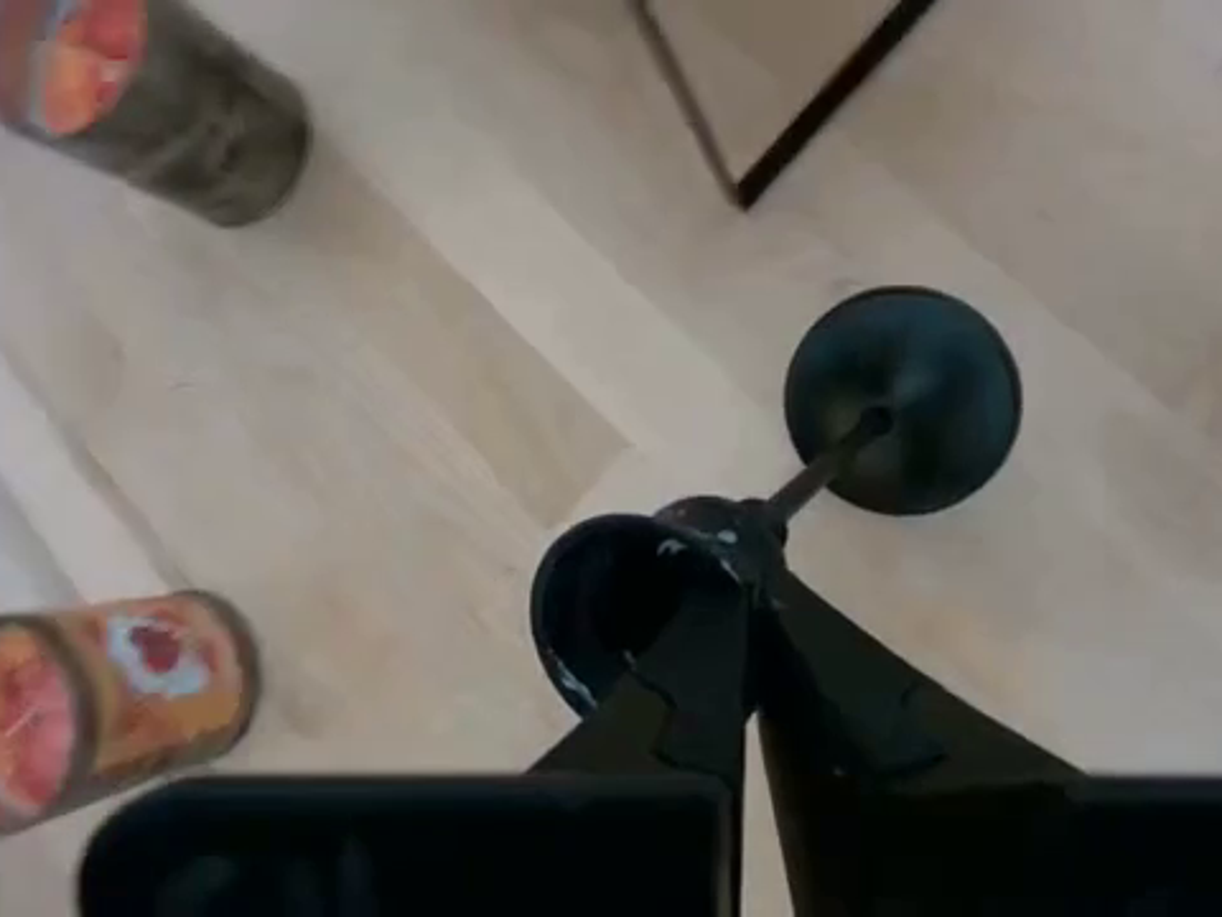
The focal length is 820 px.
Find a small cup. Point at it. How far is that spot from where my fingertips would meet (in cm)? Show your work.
Where the fingertips would meet: at (741, 602), depth ≈ 10.9 cm
Small cup: at (72, 701), depth ≈ 27.9 cm
Ahead = object depth - fingertip depth = 27.9 - 10.9 = 17.0 cm
Right of the fingertips ≈ -21.3 cm
Down from the fingertips ≈ 6.4 cm
Straight-line distance = √(ahead² + right² + down²) = √(17.0² + (-21.3)² + 6.4²) = 28.0 cm
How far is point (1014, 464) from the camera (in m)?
0.29
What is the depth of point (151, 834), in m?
0.04
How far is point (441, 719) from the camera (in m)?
0.34
